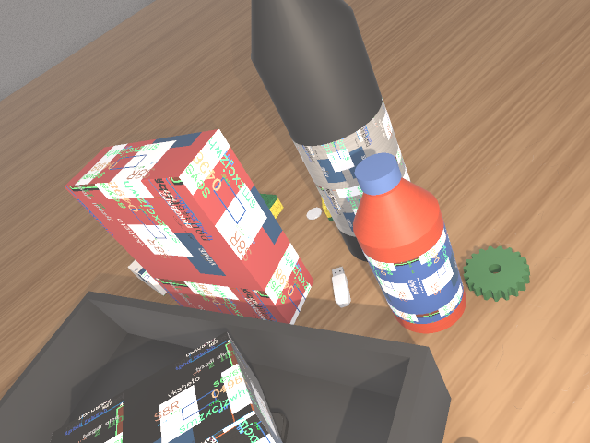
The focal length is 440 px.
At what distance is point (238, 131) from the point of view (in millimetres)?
845

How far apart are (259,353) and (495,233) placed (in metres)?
0.25

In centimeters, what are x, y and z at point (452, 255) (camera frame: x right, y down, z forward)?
(12.4, 2.6, 34.6)

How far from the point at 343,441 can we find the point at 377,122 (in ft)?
0.84

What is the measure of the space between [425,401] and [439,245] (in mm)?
108

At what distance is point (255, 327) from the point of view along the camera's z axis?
364mm

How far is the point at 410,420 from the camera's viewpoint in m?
0.26

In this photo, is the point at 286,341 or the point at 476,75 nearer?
the point at 286,341

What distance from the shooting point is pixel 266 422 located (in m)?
0.32

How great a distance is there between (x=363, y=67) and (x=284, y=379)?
279 millimetres

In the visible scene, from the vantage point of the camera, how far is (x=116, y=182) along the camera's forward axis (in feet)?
1.21

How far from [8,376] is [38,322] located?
8.7cm

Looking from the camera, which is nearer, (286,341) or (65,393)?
(286,341)

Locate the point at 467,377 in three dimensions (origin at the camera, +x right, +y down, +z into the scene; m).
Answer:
(0.133, 0.120, 0.338)

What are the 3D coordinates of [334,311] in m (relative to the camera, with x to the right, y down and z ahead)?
(0.039, 0.090, 0.438)

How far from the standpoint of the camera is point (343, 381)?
0.37 m

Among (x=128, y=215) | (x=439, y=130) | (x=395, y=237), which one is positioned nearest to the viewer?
(x=395, y=237)

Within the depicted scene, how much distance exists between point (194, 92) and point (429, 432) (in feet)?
3.38

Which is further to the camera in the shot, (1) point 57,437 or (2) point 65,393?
(2) point 65,393

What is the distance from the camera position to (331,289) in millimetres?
460

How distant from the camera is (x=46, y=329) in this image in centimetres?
63.4

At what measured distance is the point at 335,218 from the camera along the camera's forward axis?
0.44 meters

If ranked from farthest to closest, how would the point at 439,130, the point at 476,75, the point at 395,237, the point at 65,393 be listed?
1. the point at 476,75
2. the point at 439,130
3. the point at 65,393
4. the point at 395,237
